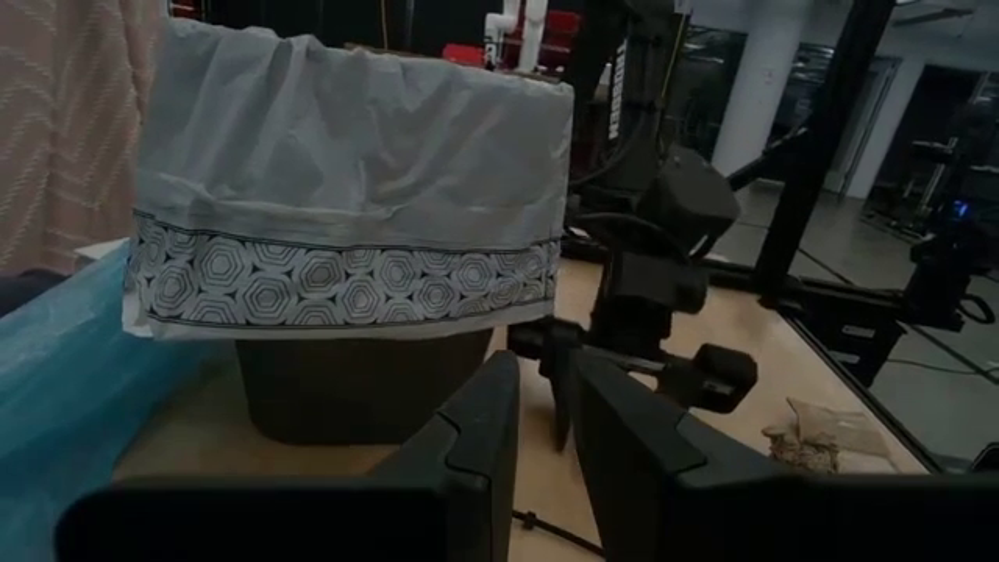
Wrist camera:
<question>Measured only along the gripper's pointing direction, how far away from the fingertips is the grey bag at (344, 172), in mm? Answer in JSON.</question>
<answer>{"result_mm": 129}</answer>
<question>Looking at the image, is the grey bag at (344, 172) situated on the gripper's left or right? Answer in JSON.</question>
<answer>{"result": "left"}</answer>
